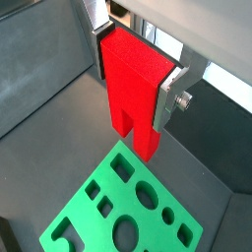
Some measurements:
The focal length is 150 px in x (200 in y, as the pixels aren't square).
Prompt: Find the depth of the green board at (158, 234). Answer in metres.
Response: 0.303 m

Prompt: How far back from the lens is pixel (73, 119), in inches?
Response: 18.8 in

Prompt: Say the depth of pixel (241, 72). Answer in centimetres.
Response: 6.2 cm

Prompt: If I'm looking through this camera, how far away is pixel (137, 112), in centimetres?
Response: 14.4 cm

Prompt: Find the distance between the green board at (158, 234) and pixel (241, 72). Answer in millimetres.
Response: 301 mm

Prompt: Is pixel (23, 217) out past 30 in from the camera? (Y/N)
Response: N

